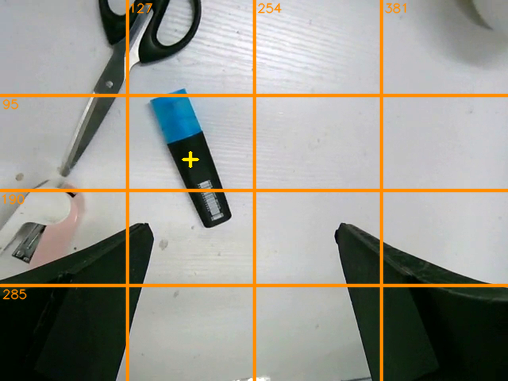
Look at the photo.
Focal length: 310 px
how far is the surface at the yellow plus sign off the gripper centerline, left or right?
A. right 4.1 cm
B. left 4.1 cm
B
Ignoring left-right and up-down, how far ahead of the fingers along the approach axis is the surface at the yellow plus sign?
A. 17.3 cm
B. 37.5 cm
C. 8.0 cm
C
